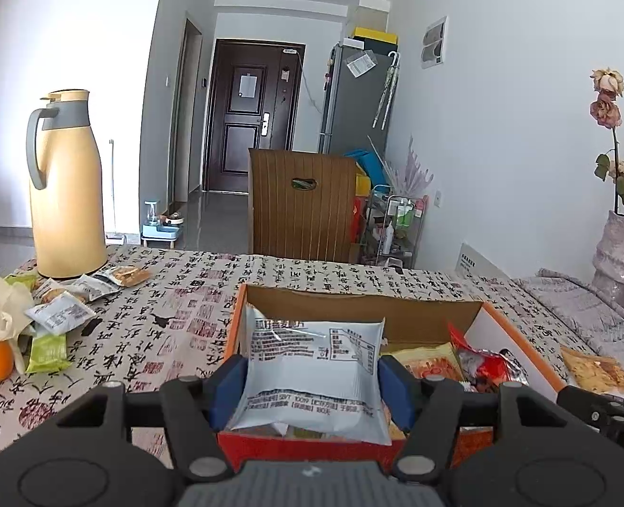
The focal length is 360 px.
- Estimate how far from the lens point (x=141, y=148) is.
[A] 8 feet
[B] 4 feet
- [A]
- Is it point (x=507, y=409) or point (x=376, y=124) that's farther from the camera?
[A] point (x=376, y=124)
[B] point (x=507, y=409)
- [A]
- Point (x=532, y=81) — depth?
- 4 feet
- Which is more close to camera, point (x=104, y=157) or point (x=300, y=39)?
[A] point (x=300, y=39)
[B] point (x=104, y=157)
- [B]
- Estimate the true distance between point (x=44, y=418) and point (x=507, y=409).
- 1 foot
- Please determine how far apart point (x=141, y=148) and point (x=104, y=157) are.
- 1 foot
